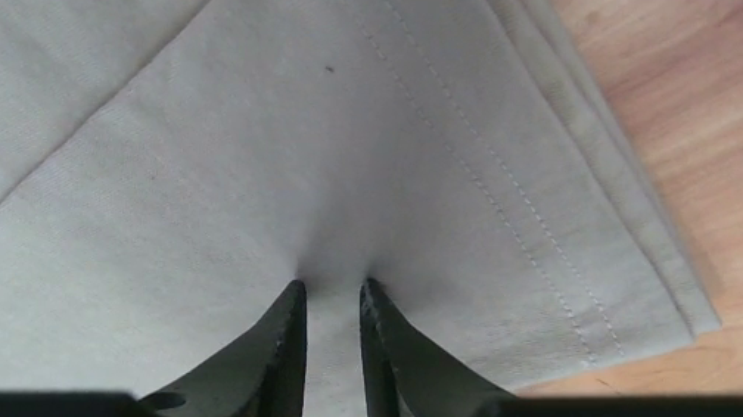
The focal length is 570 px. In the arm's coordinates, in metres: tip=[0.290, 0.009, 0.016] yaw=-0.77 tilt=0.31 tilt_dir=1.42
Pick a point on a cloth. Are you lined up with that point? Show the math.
Cloth: at (146, 118)
Where the gripper would land: (335, 295)
Offset right in the image ≈ -0.043 m
Offset up in the image ≈ 0.047 m
Image right, in the arm's axes = (cos(yaw), sin(yaw)) = (cos(-0.77), sin(-0.77)) = (0.718, -0.696)
Image up, in the arm's axes = (-sin(yaw), cos(yaw)) = (0.696, 0.718)
Move = offset right × image right + offset up × image up = -0.043 × (0.718, -0.696) + 0.047 × (0.696, 0.718) = (0.002, 0.064) m
Goal = tip + move = (0.290, 0.009) + (0.002, 0.064) = (0.292, 0.073) m
Distance to move = √(0.002² + 0.064²) = 0.064 m
Lined up (within 0.02 m)? 0.064 ≥ 0.02, so no
